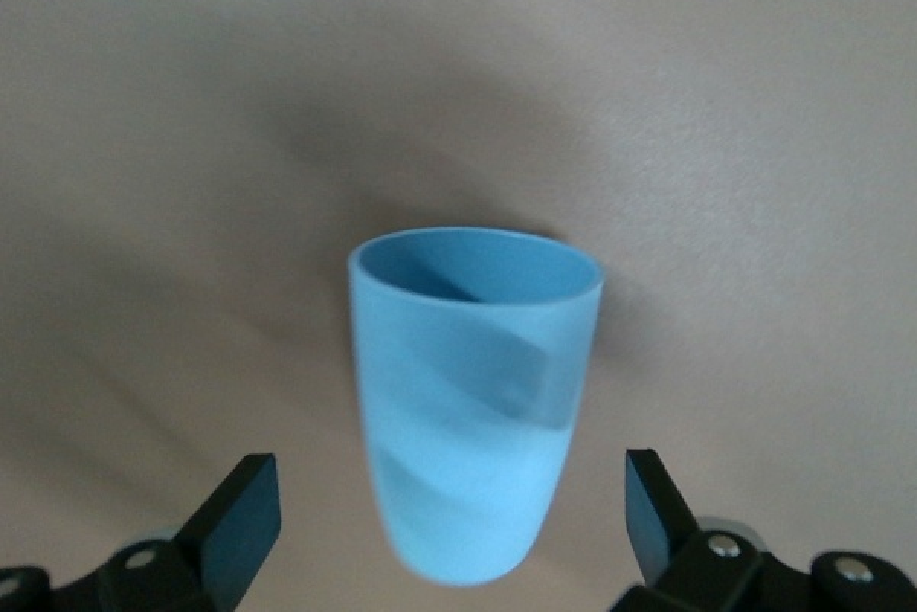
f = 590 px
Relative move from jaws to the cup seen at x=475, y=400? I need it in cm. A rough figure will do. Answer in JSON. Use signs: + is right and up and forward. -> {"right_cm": 1, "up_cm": 2, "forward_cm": -1}
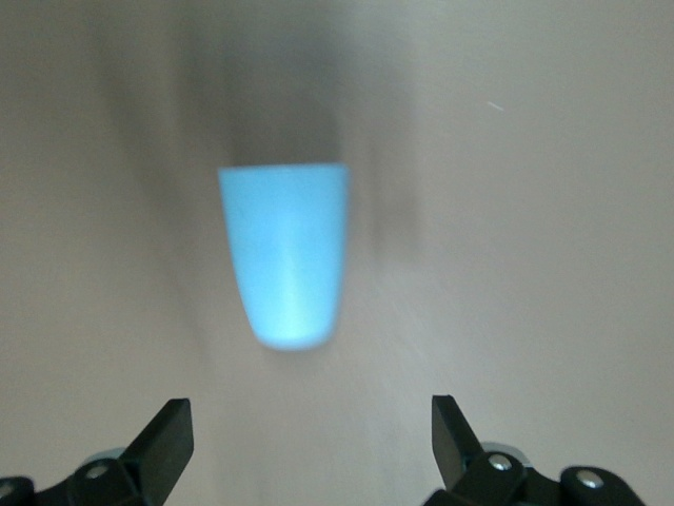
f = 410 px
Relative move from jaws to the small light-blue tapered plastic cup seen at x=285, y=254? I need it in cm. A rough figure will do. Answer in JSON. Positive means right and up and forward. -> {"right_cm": -2, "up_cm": 5, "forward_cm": 6}
